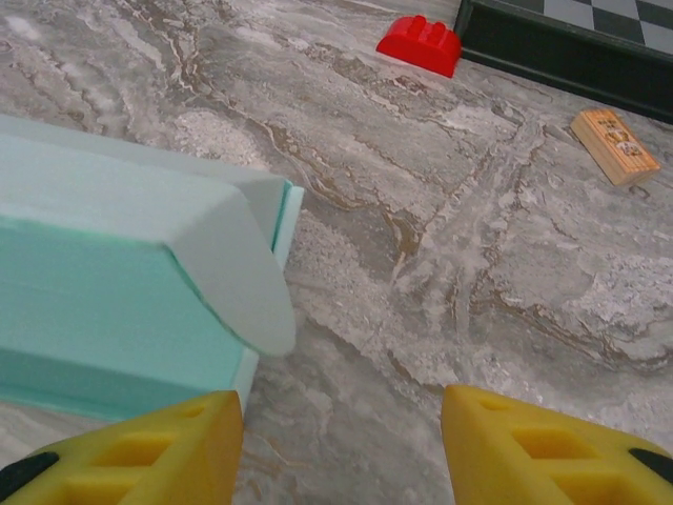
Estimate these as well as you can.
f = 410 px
Prompt: What gripper opening do I need for the red block located at <428, 46>?
Response: 35 millimetres

Prompt: Looking at this picture, how long is the red block located at <428, 46>?
Response: 58 millimetres

Prompt: For this image, determine the depth of the red block located at <428, 46>.
Response: 306 millimetres

